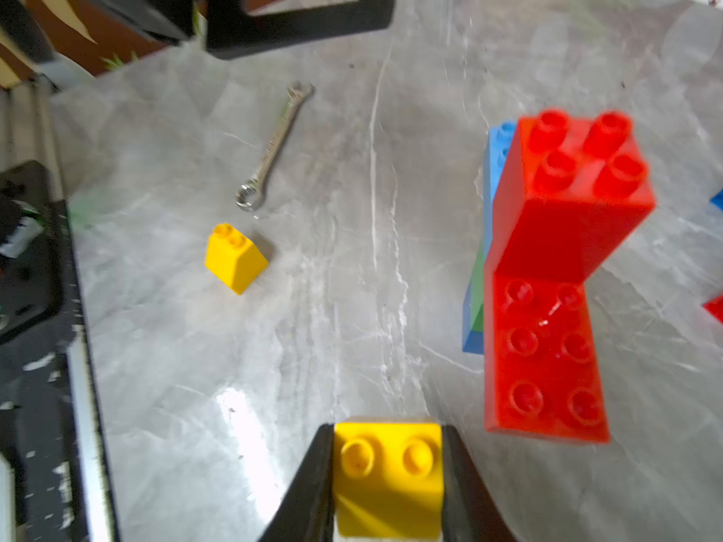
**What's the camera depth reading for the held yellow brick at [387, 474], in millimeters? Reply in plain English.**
Roughly 84 mm.

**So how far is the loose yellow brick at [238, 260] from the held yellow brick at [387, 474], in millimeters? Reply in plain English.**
Around 177 mm, point to point.

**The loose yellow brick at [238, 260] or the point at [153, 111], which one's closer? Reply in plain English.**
Closer: the loose yellow brick at [238, 260]

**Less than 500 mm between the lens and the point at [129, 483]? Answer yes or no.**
Yes.

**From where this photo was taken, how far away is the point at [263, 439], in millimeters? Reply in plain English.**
188 mm, roughly.

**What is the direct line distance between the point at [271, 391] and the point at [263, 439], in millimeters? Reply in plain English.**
About 25 mm apart.

